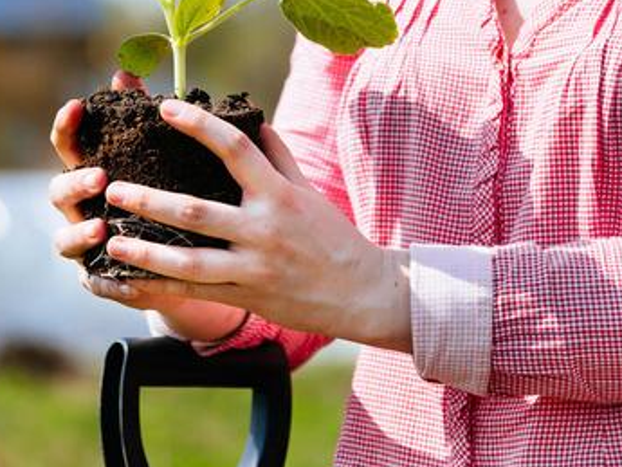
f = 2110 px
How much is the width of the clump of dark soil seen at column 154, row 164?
9.8 centimeters
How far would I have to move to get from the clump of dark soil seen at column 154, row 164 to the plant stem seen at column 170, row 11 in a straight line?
My estimate is 10.5 centimeters.
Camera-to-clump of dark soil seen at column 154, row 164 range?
98.2 centimeters, roughly.
